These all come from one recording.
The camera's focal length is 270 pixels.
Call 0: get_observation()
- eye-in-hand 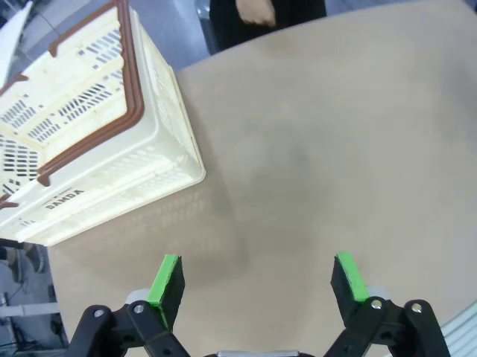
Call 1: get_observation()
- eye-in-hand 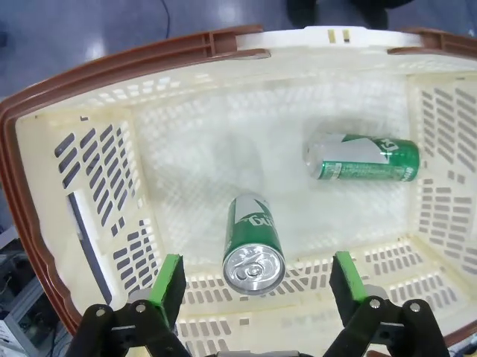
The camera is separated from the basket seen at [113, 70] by 0.104 meters.
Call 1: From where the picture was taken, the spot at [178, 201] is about 0.334 meters away.
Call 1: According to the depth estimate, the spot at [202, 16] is 1.017 meters from the camera.
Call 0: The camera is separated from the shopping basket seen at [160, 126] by 0.271 meters.
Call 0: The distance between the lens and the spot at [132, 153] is 0.275 meters.
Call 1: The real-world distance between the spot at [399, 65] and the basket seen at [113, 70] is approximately 0.215 meters.
